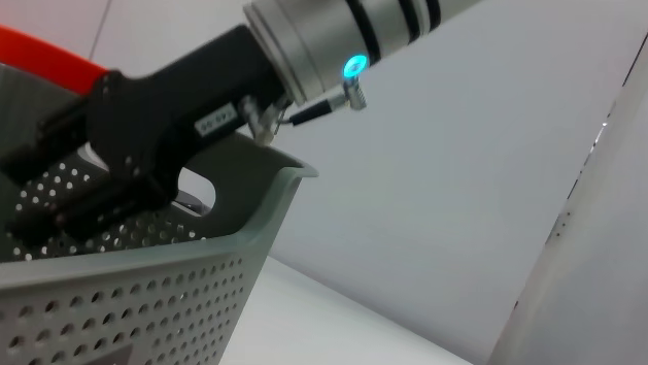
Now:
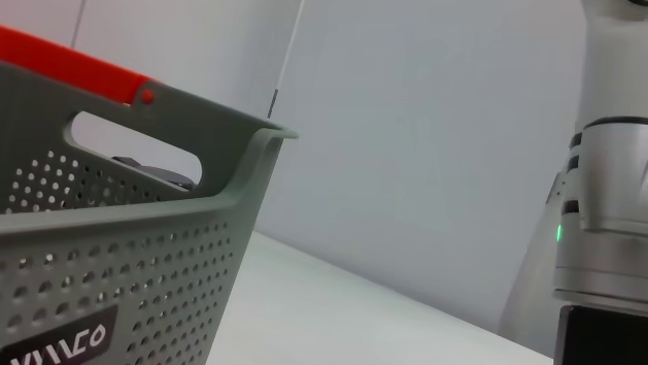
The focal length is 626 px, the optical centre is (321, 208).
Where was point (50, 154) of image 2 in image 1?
[62, 166]
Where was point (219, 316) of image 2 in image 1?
[223, 348]
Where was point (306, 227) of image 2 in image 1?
[304, 246]
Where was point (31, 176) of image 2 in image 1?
[40, 187]
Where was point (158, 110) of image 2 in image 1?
hidden
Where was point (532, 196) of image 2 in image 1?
[532, 234]
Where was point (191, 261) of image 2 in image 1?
[204, 298]
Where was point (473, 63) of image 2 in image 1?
[483, 98]
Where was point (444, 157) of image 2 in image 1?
[447, 188]
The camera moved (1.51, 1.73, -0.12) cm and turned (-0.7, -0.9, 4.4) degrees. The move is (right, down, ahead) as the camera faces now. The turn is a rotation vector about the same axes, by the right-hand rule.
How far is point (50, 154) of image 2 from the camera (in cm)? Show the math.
In image 1: (62, 166)
Lens distortion: small
Corrected for the turn = (62, 166) rotated by (0.7, 0.9, -4.4) degrees = (71, 178)
Parallax in y = 178 - 154 = 24 px
Pixels from centre = 178 - 208 = -30 px
Depth = (focal length * move down - pixels from centre * move ahead) / parallax = (626 * 1.73 - (-30) * (-0.12)) / 24 = (1082.98 - 3.6) / 24 = 1079.38 / 24 = 45.0 cm
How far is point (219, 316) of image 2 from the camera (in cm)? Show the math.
In image 1: (223, 348)
Lens distortion: small
Corrected for the turn = (223, 348) rotated by (0.7, 0.9, -4.4) degrees = (244, 346)
Parallax in y = 346 - 316 = 30 px
Pixels from centre = 346 - 208 = 138 px
Depth = (focal length * move down - pixels from centre * move ahead) / parallax = (626 * 1.73 - 138 * (-0.12)) / 30 = (1082.98 - (-16.56)) / 30 = 1099.54 / 30 = 36.7 cm
